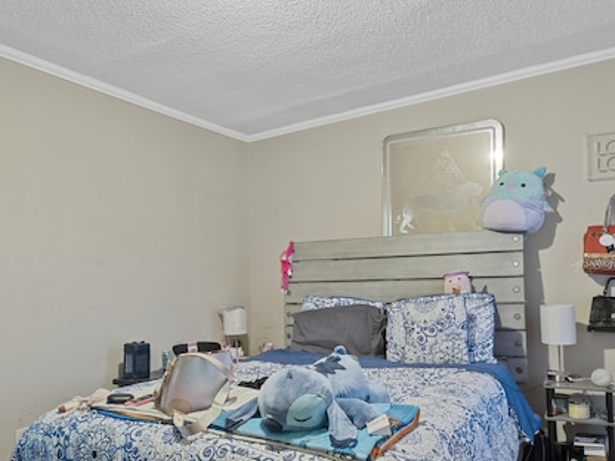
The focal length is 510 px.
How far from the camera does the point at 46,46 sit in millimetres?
2972

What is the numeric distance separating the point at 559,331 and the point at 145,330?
2685 mm

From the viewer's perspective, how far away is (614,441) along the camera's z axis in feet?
9.43

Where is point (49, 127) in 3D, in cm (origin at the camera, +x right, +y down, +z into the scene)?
(-158, -62, 318)

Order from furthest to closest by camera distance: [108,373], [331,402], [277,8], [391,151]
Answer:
[391,151] → [108,373] → [277,8] → [331,402]

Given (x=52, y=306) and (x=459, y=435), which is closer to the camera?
(x=459, y=435)

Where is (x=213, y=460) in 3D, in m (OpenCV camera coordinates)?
(-0.28, 0.70, 1.49)

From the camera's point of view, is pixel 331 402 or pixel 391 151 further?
pixel 391 151

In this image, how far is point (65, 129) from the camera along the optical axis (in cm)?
327

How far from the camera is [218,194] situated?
4.35 m

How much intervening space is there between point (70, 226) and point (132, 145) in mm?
781

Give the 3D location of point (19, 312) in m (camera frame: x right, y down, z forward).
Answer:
(-1.65, 0.47, 2.90)

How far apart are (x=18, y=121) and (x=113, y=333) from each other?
1.41 m

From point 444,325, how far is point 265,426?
1.56 m

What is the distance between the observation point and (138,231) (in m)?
3.62

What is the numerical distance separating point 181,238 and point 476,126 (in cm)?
232

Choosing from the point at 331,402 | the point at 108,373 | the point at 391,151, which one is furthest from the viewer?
the point at 391,151

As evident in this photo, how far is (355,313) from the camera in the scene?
326 centimetres

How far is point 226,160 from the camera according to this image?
449 centimetres

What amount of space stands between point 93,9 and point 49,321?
1.76 m

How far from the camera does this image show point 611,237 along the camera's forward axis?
2936 millimetres

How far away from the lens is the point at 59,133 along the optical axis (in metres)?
3.23

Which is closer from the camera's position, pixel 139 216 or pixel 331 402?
pixel 331 402
